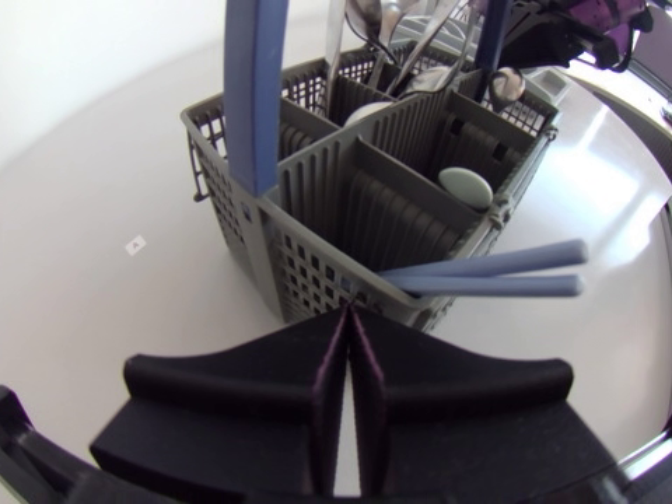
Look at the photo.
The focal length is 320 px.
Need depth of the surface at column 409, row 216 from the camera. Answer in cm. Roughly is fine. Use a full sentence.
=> The camera is separated from the surface at column 409, row 216 by 15 centimetres.
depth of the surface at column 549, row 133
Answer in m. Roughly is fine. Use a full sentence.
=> The z-distance from the camera to the surface at column 549, row 133 is 0.16 metres.
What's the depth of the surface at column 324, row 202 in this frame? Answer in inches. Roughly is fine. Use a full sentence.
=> The surface at column 324, row 202 appears at a camera distance of 7 inches.
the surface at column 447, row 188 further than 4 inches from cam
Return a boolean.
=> True
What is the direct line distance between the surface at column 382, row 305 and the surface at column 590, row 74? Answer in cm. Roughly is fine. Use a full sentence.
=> A string stretched from the surface at column 382, row 305 to the surface at column 590, row 74 would measure 130 centimetres.
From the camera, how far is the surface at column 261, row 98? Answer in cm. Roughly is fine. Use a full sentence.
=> The surface at column 261, row 98 lies at roughly 9 centimetres from the camera.
